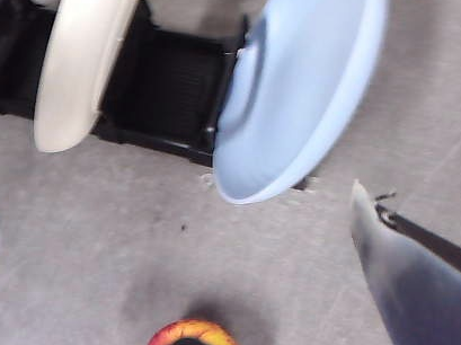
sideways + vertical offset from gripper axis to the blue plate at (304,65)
9.1 centimeters right, 3.1 centimeters down.
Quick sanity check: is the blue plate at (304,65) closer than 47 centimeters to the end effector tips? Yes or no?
Yes.
